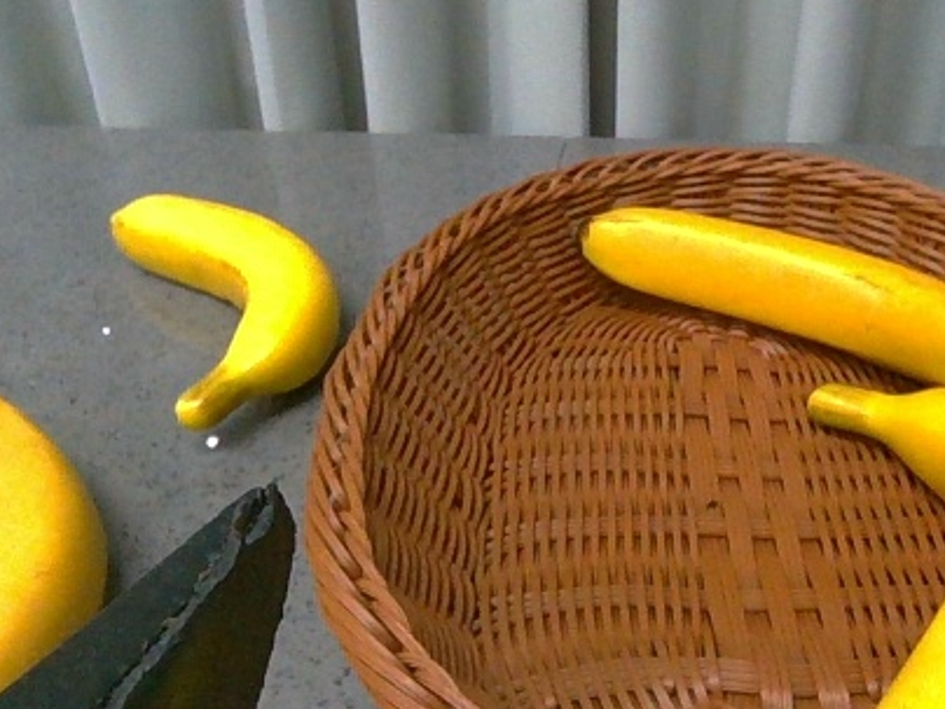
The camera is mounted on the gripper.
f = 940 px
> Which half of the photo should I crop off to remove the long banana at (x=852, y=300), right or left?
right
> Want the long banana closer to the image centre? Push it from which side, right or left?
right
